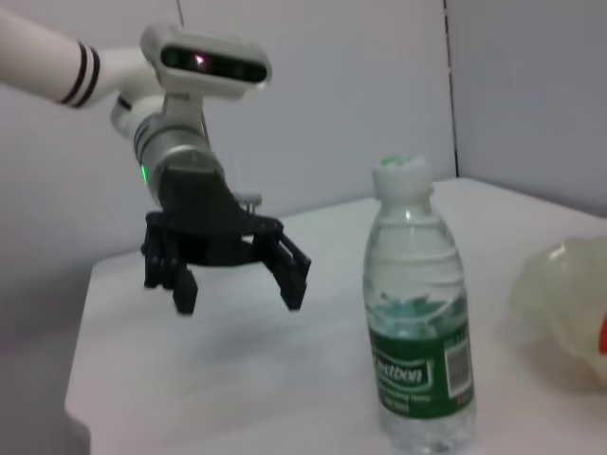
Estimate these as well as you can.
> What's the distance to the bottle near column 416, row 313 from the camera position (centimetres)? No need to be exact.
The bottle near column 416, row 313 sits 31 cm from the camera.
> Does the surface at column 194, row 426 appear deeper in the image than the surface at column 45, row 290?
nope
> How far back is the surface at column 170, row 183 relative to the surface at column 417, row 301, as seen by the camera (centimetres)? No need to be exact.
The surface at column 170, row 183 is more remote from the camera than the surface at column 417, row 301 by 9 cm.
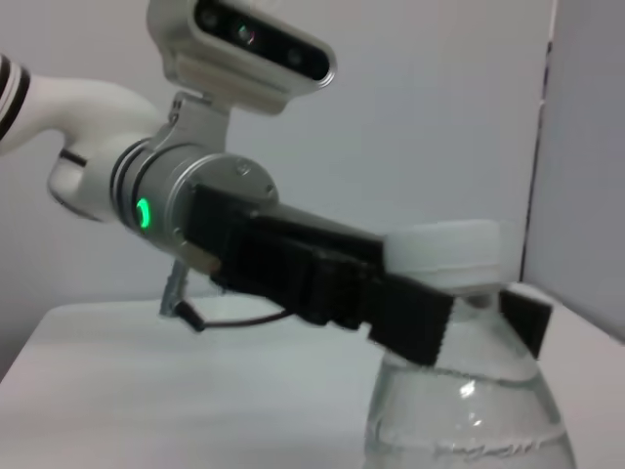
> What's the distance to the surface at column 303, row 432 from the camera position (centimetres)? No need to be exact.
The surface at column 303, row 432 sits 46 cm from the camera.
> Does the surface at column 555, row 372 appear deeper in the image than the surface at column 247, row 119?
nope
